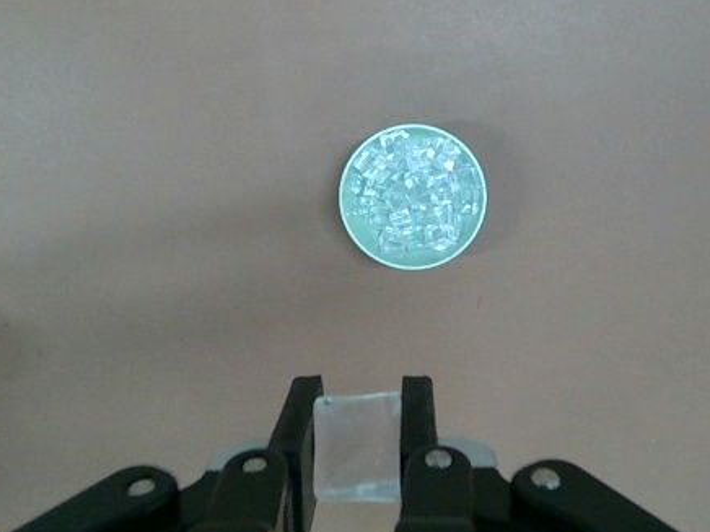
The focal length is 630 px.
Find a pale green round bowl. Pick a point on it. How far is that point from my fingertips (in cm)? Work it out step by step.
Where the fingertips would meet: at (361, 410), depth ≈ 16.4 cm
Pale green round bowl: at (363, 235), depth ≈ 58.9 cm
Forward = object depth − fingertip depth = 58.9 − 16.4 = 42.5 cm
Right of the fingertips ≈ -2.5 cm
Down from the fingertips ≈ -1.0 cm
Total distance = √(forward² + right² + down²) = √(42.5² + (-2.5)² + (-1.0)²) = 42.6 cm
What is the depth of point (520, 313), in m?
0.640
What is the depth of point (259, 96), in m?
0.614
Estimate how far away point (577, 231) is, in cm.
62.7
